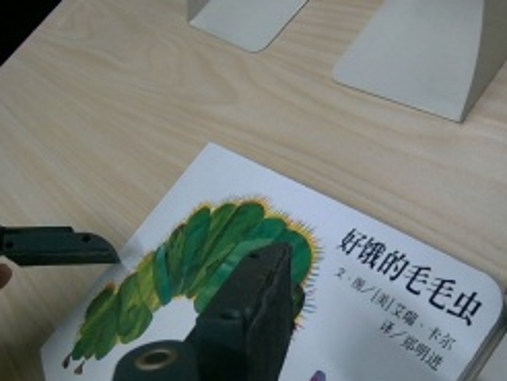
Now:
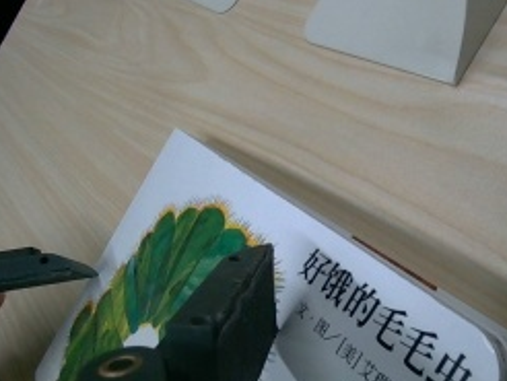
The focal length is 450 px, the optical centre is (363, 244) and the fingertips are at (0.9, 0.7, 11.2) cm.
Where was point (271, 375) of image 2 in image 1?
[310, 328]
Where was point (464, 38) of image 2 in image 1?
[470, 90]
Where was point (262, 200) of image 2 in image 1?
[302, 196]
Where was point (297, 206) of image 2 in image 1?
[336, 199]
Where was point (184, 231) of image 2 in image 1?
[221, 222]
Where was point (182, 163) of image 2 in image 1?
[217, 169]
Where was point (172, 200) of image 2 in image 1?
[207, 198]
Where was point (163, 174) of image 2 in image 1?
[197, 177]
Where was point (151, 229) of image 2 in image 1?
[184, 222]
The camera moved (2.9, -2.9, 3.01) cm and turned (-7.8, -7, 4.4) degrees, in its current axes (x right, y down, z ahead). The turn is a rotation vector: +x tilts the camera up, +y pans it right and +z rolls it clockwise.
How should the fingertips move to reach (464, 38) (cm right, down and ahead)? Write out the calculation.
Same point in image 1: (470, 90)
Lens distortion: small
With the camera's turn undone = (470, 90) rotated by (7.8, 7, -4.4) degrees = (523, -1)
Parallax in x = 523 - 464 = 59 px
Pixels from centre = 523 - 363 = 160 px
Depth = (focal length * move right - pixels from centre * move ahead) / parallax = (450 * 2.9 - 160 * 3.01) / 59 = (1305 - 481.6) / 59 = 823.4 / 59 = 14.0 cm
Right of the camera = (x - centre x) * depth / focal length = (464 - 363) * 14.0 / 450 = 3.1 cm
Down from the camera = (y - centre y) * depth / focal length = (38 - 244) * 14.0 / 450 = -6.4 cm
Offset = (right, down, depth) - fingertips = (3.1, -6.4, 14.0) - (0.9, 0.7, 11.2) = (2.2, -7.1, 2.8) cm
Is that point where the fingertips would close? no
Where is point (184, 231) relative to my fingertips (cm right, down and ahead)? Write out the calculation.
Same point in image 1: (221, 222)
Lens distortion: small
With the camera's turn undone = (221, 222) rotated by (7.8, 7, -4.4) degrees = (274, 170)
Parallax in x = 274 - 184 = 90 px
Pixels from centre = 274 - 363 = -89 px
Depth = (focal length * move right - pixels from centre * move ahead) / parallax = (450 * 2.9 - (-89) * 3.01) / 90 = (1305 - (-267.89)) / 90 = 1572.89 / 90 = 17.5 cm
Right of the camera = (x - centre x) * depth / focal length = (184 - 363) * 17.5 / 450 = -7.0 cm
Down from the camera = (y - centre y) * depth / focal length = (231 - 244) * 17.5 / 450 = -0.5 cm
Offset = (right, down, depth) - fingertips = (-7.0, -0.5, 17.5) - (0.9, 0.7, 11.2) = (-7.9, -1.2, 6.3) cm
Is that point where the fingertips would close? no
